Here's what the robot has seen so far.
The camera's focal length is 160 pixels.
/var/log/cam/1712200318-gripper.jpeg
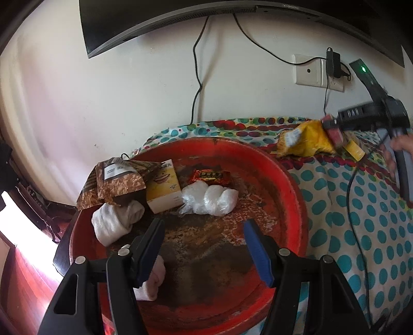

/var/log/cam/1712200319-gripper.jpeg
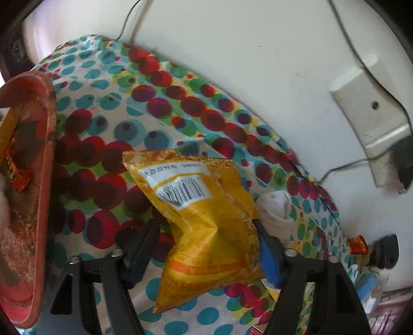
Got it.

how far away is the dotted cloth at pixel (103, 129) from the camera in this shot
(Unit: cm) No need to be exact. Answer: 13
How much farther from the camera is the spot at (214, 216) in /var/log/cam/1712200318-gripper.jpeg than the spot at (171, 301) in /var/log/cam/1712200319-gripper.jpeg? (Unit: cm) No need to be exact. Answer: 14
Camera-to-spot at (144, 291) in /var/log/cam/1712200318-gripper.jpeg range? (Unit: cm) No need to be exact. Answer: 11
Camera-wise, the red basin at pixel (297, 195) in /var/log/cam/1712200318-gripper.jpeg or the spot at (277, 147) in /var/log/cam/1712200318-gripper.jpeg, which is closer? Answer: red basin at pixel (297, 195) in /var/log/cam/1712200318-gripper.jpeg
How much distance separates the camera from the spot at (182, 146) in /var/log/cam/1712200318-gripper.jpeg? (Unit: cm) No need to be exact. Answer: 31
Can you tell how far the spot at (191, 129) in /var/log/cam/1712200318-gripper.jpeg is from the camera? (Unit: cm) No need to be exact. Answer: 40
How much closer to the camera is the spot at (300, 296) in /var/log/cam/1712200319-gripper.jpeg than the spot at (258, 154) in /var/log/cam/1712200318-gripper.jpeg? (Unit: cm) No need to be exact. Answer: 20
